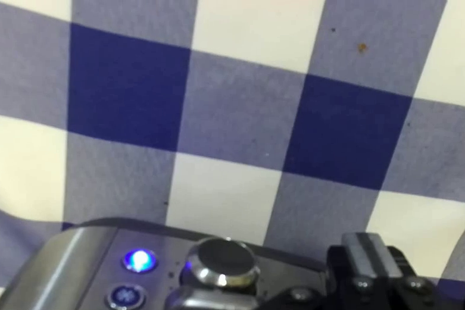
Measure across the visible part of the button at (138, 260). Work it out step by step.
Physical size ≈ 1.0 cm
Edges: (123, 260), (156, 260)
Apparent size = 156 - 123 = 33 px
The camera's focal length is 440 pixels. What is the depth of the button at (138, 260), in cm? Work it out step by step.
Depth = focal length × physical size / apparent size = 440 × 1.0 / 33 = 13.3 cm
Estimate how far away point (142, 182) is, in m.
0.189
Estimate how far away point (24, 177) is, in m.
0.186
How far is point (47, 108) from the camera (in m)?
0.174
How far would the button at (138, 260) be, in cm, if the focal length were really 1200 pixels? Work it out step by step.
Depth = focal length × physical size / apparent size = 1200 × 1.0 / 33 = 36.4 cm
